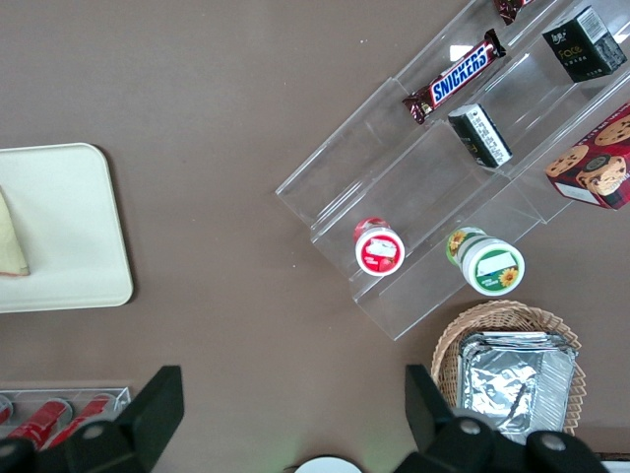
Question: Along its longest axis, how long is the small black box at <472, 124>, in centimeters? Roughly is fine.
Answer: 8

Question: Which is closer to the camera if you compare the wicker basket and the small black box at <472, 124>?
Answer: small black box

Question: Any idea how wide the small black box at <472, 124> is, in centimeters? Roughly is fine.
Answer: 4

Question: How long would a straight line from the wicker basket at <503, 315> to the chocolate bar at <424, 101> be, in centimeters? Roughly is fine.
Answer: 36

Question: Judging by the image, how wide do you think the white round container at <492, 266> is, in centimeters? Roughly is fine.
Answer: 7

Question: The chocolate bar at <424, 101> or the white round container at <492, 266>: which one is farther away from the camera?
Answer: chocolate bar

